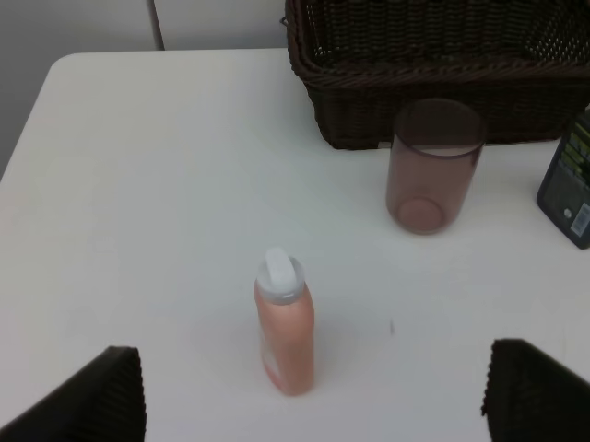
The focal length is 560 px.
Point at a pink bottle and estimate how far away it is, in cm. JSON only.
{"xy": [281, 294], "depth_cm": 31.1}
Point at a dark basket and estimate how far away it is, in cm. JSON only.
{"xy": [531, 52], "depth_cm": 60.9}
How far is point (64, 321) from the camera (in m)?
0.423
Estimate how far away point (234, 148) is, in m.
0.546
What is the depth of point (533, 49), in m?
0.608
